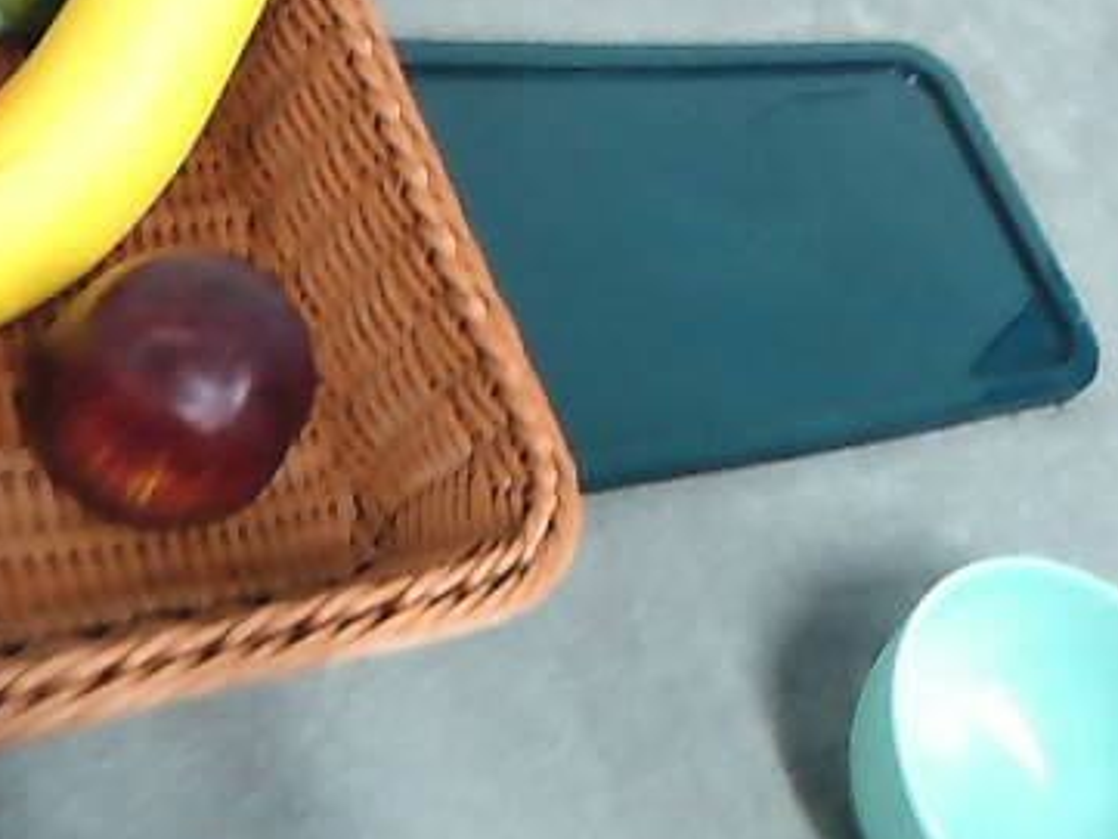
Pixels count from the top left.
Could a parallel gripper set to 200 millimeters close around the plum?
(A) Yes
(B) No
A
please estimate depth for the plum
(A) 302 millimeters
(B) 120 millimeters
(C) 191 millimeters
A
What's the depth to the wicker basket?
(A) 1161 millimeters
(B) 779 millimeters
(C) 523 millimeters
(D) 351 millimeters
D
